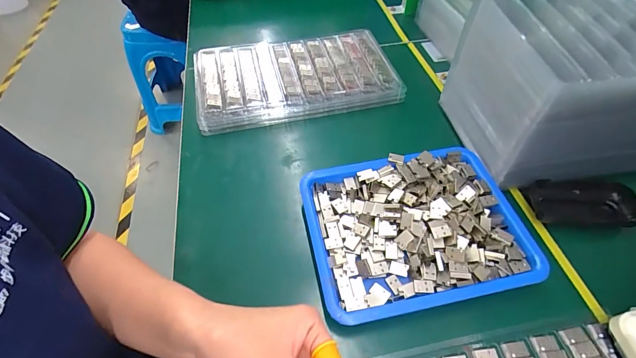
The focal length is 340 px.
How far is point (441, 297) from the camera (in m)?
0.339
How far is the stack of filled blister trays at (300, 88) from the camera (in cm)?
52.0
